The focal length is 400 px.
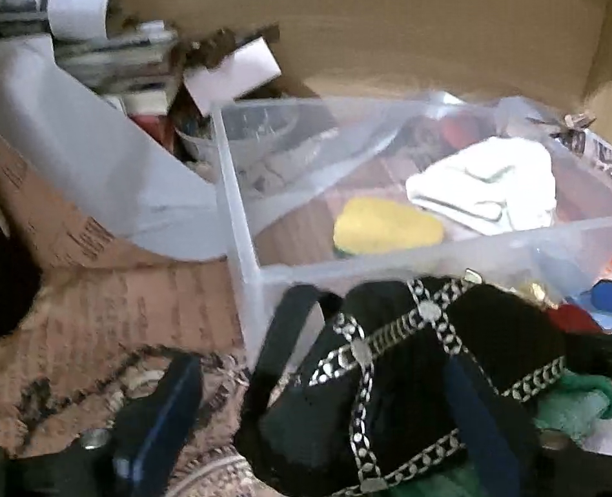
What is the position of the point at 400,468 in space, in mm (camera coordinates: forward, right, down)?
(109, 29, 69)

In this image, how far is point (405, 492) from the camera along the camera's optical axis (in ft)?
0.40

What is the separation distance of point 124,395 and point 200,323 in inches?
2.31

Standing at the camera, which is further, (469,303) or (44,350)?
(44,350)

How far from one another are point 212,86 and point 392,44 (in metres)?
0.20

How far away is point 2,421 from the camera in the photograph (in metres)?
0.15

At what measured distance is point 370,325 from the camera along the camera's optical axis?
126 mm

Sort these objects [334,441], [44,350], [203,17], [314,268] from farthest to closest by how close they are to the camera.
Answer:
[203,17]
[44,350]
[314,268]
[334,441]

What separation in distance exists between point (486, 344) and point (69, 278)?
238 millimetres

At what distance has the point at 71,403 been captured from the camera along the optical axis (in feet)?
0.54

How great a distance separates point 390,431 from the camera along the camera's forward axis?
11.2 centimetres

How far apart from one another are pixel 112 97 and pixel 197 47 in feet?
0.36

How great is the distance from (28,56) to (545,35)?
515 millimetres

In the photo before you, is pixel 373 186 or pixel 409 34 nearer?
pixel 373 186

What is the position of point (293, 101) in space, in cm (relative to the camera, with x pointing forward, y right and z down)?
(25.1, -0.9, -9.7)

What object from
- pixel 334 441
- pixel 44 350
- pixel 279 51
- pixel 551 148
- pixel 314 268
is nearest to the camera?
pixel 334 441

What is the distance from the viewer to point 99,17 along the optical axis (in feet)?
0.61

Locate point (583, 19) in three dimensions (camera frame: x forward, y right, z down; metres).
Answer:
(0.348, 0.348, -0.296)

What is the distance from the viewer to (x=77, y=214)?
0.18 m

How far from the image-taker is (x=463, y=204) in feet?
0.88

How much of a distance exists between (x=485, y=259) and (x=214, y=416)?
0.467 feet

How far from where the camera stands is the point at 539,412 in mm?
121

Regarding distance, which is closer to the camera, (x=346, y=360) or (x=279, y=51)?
(x=346, y=360)
